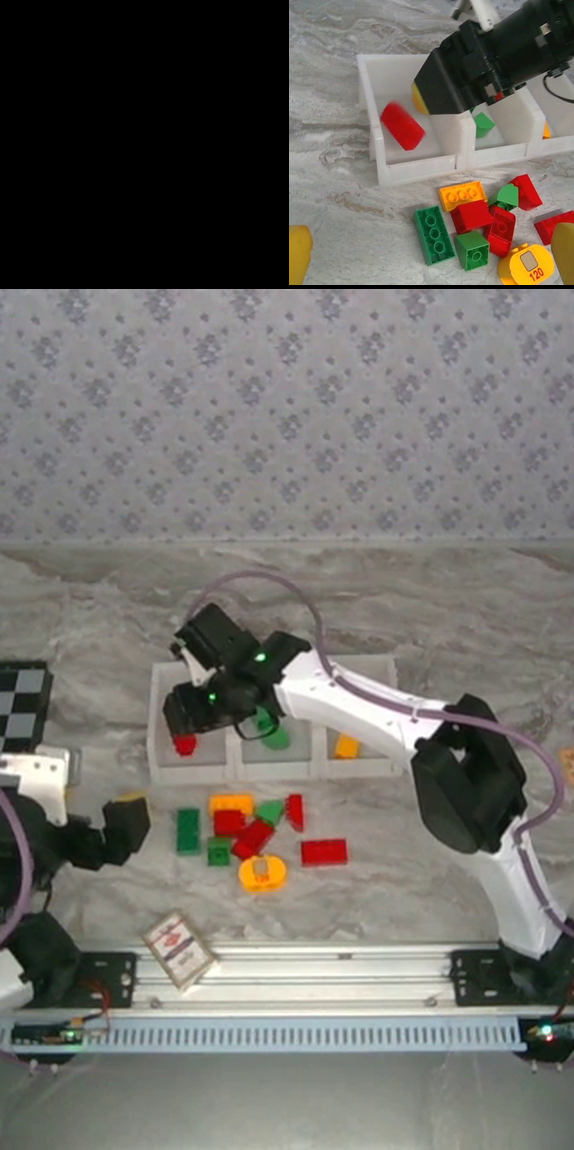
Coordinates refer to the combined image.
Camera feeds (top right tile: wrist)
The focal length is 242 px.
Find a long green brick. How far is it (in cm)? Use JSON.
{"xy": [434, 234], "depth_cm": 29.4}
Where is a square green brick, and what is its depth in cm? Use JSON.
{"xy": [473, 249], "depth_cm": 28.8}
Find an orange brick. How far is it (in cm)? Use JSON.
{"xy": [461, 194], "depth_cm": 33.7}
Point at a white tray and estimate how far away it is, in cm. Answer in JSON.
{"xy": [412, 169], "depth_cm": 30.2}
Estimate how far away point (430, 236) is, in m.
0.283
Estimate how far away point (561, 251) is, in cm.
8.7
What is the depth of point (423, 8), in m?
0.582
